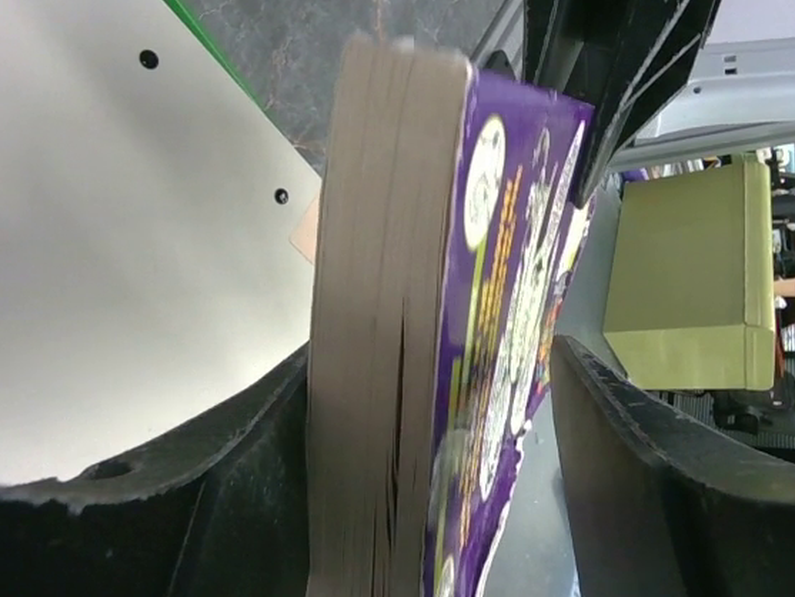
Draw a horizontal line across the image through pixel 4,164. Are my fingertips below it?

yes

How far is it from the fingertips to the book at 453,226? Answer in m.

0.060

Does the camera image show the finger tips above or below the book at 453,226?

below

